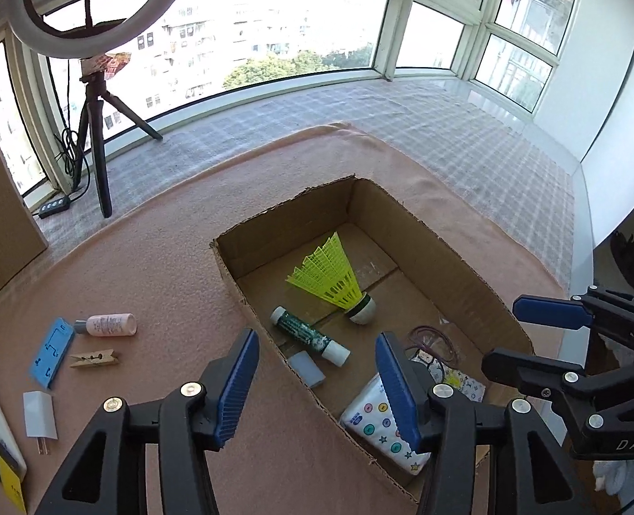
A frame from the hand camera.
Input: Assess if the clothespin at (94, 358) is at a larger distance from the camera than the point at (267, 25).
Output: No
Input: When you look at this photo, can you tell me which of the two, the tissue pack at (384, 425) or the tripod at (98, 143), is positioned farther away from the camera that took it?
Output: tripod
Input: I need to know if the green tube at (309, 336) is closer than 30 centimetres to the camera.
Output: Yes
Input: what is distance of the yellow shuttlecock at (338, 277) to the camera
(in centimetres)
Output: 22.7
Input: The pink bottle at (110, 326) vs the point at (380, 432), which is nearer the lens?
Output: point at (380, 432)
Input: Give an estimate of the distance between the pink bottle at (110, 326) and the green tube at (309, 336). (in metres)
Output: 0.185
